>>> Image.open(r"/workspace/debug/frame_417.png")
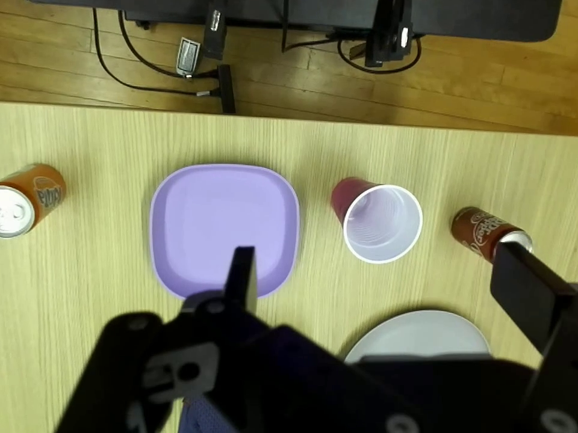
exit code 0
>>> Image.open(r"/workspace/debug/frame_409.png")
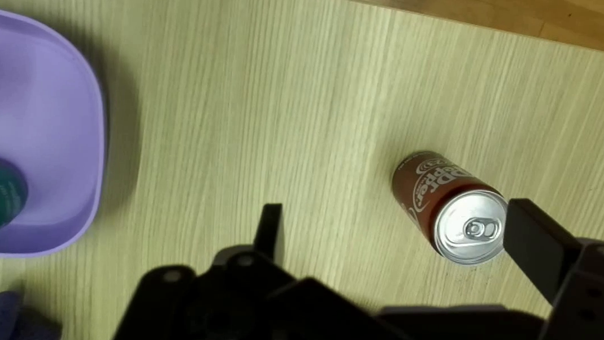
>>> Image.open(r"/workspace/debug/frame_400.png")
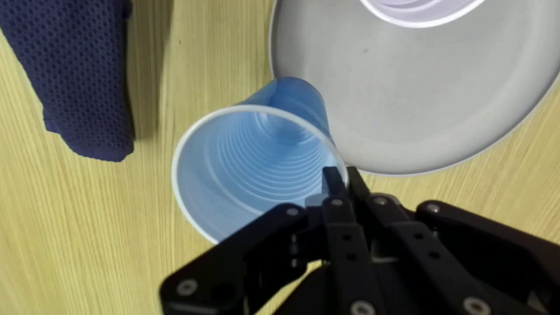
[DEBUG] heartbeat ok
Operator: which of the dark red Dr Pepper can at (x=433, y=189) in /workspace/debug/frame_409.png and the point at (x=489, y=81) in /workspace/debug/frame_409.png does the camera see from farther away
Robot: point at (x=489, y=81) in /workspace/debug/frame_409.png
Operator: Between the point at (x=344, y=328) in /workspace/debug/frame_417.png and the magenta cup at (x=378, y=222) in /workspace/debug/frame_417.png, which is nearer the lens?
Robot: magenta cup at (x=378, y=222) in /workspace/debug/frame_417.png
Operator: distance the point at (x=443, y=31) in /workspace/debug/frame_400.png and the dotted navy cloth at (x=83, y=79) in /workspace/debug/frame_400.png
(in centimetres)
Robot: 31.5
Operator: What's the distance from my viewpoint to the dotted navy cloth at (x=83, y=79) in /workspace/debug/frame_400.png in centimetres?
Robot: 26.5
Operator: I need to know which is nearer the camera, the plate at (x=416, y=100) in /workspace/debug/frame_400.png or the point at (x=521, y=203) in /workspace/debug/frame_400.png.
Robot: plate at (x=416, y=100) in /workspace/debug/frame_400.png
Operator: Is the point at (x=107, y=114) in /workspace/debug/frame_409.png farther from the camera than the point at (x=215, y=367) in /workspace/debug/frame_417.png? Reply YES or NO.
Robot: YES.
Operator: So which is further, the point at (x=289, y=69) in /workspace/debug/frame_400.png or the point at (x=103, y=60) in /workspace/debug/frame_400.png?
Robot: point at (x=289, y=69) in /workspace/debug/frame_400.png
